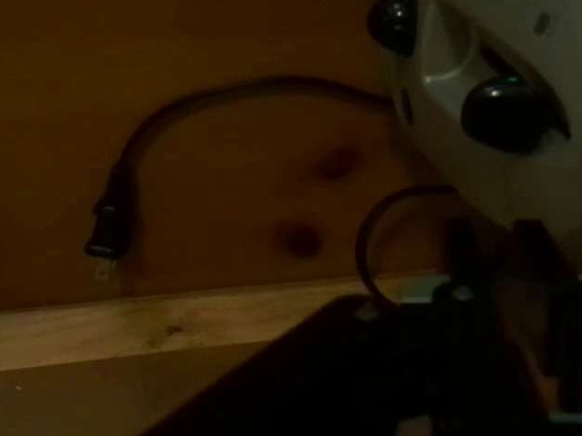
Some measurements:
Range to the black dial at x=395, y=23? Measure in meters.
0.242 m.

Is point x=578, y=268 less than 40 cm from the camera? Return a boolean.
true

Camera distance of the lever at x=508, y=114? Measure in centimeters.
That's 17.2 cm.

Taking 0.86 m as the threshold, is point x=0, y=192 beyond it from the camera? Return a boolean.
false

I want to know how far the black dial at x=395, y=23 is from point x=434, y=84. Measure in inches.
I get 1.1 in.

